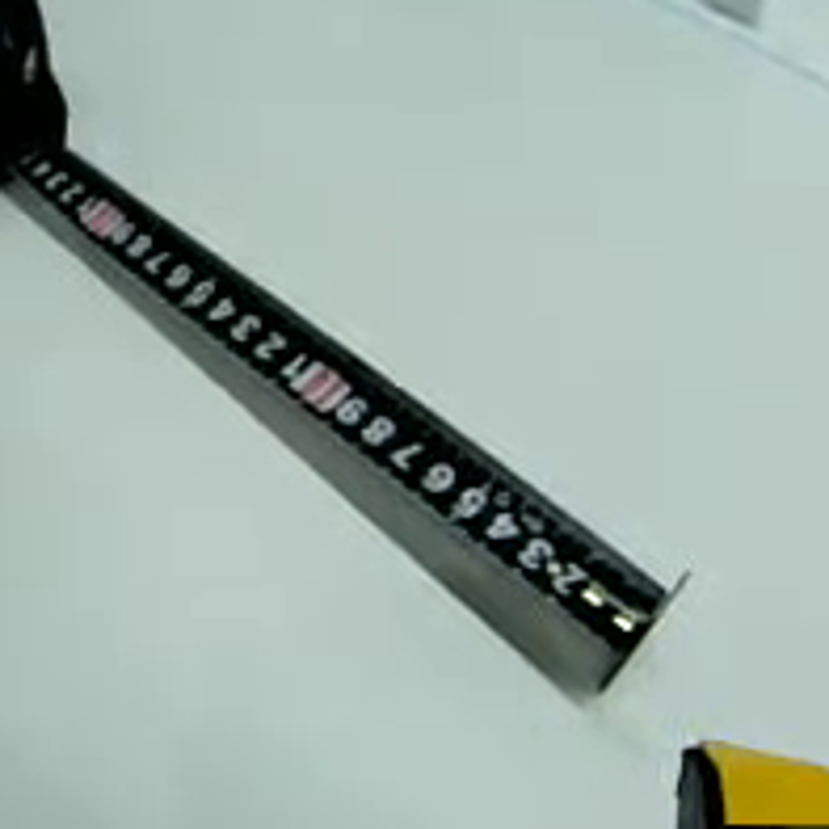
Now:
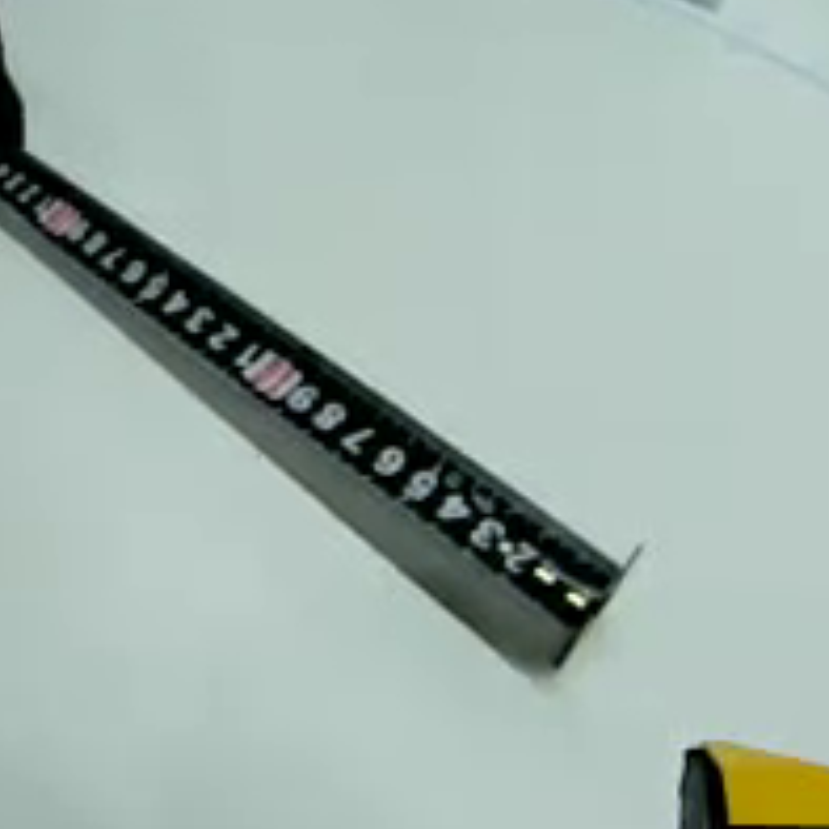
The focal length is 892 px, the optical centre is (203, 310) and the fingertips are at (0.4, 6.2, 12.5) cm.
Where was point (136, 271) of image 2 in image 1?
[181, 276]
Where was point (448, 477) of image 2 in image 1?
[497, 496]
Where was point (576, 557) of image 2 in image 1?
[623, 580]
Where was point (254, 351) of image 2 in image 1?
[302, 361]
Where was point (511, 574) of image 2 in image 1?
[559, 595]
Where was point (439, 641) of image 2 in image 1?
[479, 658]
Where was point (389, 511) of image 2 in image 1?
[437, 527]
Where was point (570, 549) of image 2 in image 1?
[617, 571]
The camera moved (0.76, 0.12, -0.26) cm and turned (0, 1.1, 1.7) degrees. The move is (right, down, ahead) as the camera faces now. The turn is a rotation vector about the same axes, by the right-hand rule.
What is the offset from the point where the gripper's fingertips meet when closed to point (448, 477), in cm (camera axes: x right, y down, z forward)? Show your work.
Same point in image 1: (497, 496)
Lens distortion: too large to triangulate
Depth by eye ≈ 19.9 cm
Right of the camera ≈ 5.7 cm
Down from the camera ≈ 3.9 cm
Offset = (right, down, depth) - fingertips = (5.7, 3.9, 19.9) - (0.4, 6.2, 12.5) = (5.3, -2.3, 7.4) cm
Between the fingers? no
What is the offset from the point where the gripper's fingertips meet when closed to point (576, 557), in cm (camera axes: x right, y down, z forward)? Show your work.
Same point in image 1: (623, 580)
Lens distortion: too large to triangulate
Depth by eye ≈ 17.7 cm
Right of the camera ≈ 8.1 cm
Down from the camera ≈ 5.4 cm
Offset = (right, down, depth) - fingertips = (8.1, 5.4, 17.7) - (0.4, 6.2, 12.5) = (7.7, -0.8, 5.2) cm
Between the fingers? no
